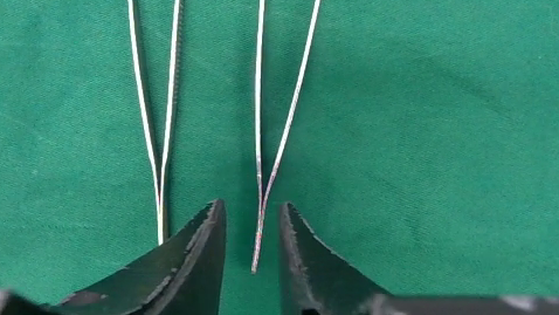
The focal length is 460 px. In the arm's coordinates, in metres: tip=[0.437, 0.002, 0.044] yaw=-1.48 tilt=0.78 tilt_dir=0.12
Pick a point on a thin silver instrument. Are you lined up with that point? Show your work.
Thin silver instrument: pixel (263, 194)
Spot straight below the gripper: (257, 197)
Gap right in the picture ≈ 0.002 m
Gap up in the picture ≈ 0.001 m
Picture right, in the arm's axes = (cos(yaw), sin(yaw)) = (cos(-1.48), sin(-1.48)) = (0.091, -0.996)
Picture up, in the arm's axes = (-sin(yaw), cos(yaw)) = (0.996, 0.091)
Move = gap right × picture right + gap up × picture up = 0.002 × (0.091, -0.996) + 0.001 × (0.996, 0.091) = (0.001, -0.002) m
Goal = tip + move = (0.437, 0.002) + (0.001, -0.002) = (0.438, 0.000) m
Length of the move = √(0.001² + (-0.002)²) = 0.002 m
Lined up (within 0.02 m)? 0.002 < 0.02, so yes
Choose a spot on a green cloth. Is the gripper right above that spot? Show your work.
Green cloth: pixel (466, 148)
Spot straight below the gripper: (257, 197)
Gap right in the picture ≈ 0.077 m
Gap up in the picture ≈ 0.019 m
Picture right, in the arm's axes = (cos(yaw), sin(yaw)) = (cos(-1.48), sin(-1.48)) = (0.091, -0.996)
Picture up, in the arm's axes = (-sin(yaw), cos(yaw)) = (0.996, 0.091)
Move = gap right × picture right + gap up × picture up = 0.077 × (0.091, -0.996) + 0.019 × (0.996, 0.091) = (0.026, -0.075) m
Goal = tip + move = (0.437, 0.002) + (0.026, -0.075) = (0.463, -0.073) m
Length of the move = √(0.026² + (-0.075)²) = 0.079 m
Lined up (within 0.02 m)? 0.079 ≥ 0.02, so no
